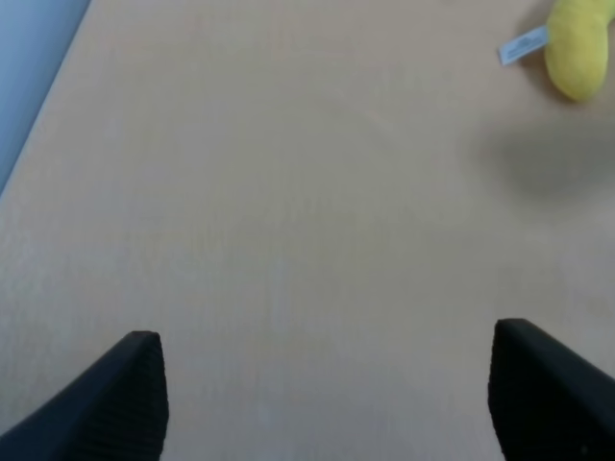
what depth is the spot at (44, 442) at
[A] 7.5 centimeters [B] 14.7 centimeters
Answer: A
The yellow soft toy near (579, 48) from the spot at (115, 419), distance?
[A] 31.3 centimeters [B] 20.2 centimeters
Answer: A
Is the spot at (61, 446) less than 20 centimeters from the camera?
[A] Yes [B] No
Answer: A
